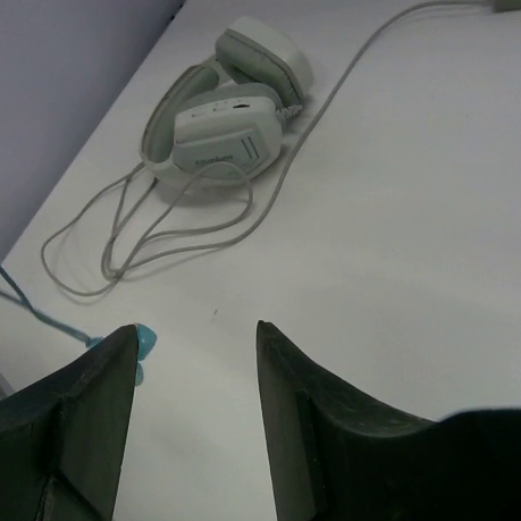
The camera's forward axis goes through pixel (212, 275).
> Measured from the gripper fingertips, where does the white-grey headphones sit? Use mm and the camera axes x right, y up, z backward, and give x, y, z.
(-2, 155, -252)
> how far away is the ear cup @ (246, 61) from the gripper's fingertips in x, y and z? use mm and camera axes x right, y up, z backward, measuring from the fingertips.
(38, 221, -272)
